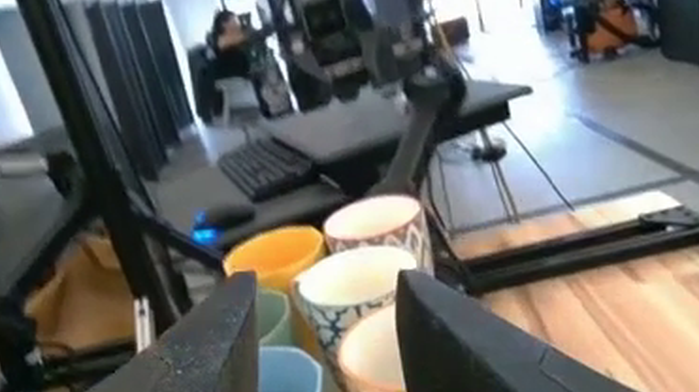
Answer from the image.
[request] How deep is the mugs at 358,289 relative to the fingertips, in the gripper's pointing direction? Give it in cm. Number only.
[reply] 25.0
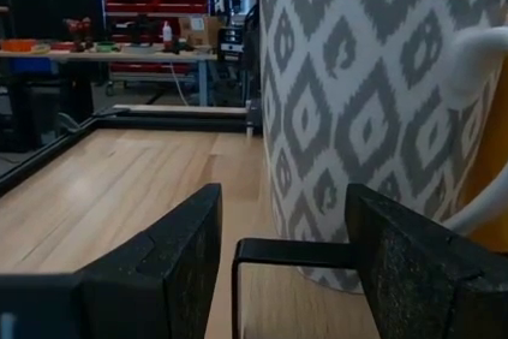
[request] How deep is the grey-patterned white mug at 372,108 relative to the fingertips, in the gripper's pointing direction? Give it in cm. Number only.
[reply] 3.0
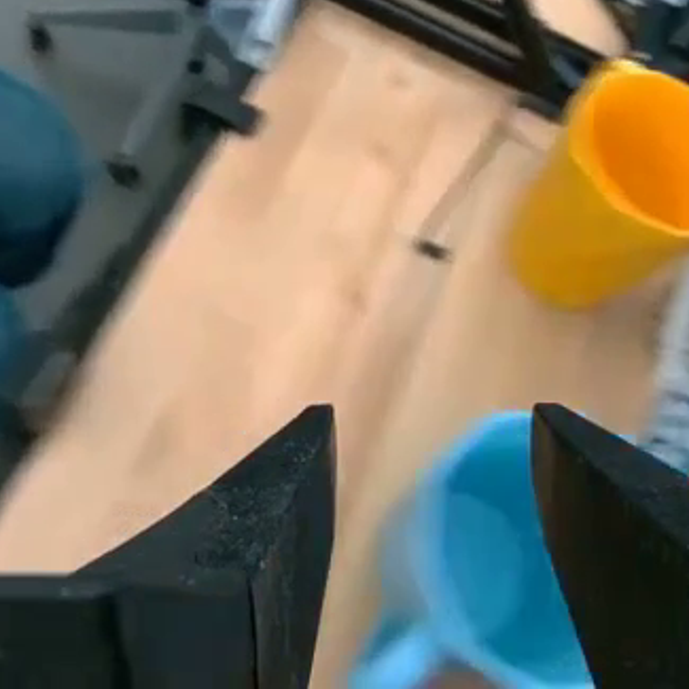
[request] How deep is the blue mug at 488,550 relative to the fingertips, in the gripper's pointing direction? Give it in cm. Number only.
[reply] 14.7
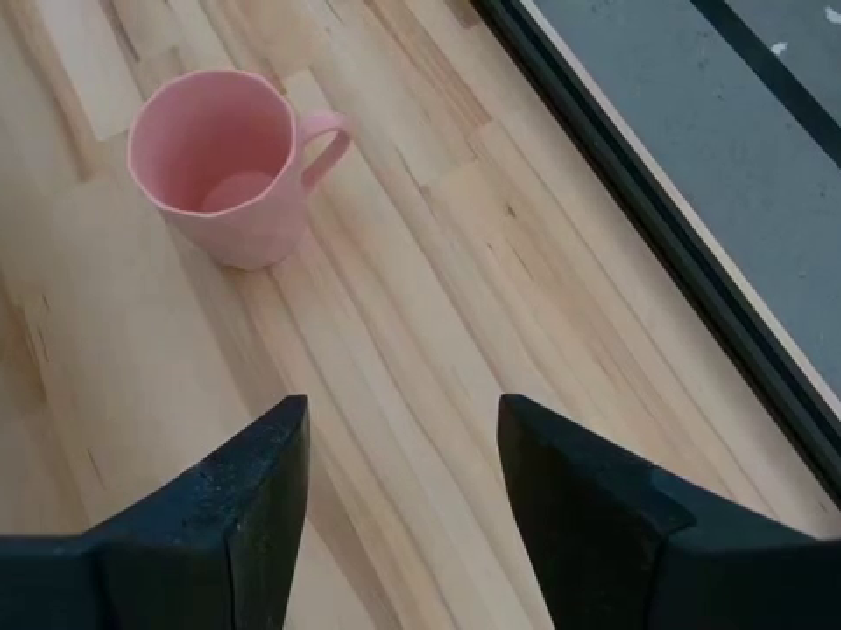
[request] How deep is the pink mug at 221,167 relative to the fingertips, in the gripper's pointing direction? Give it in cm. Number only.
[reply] 28.7
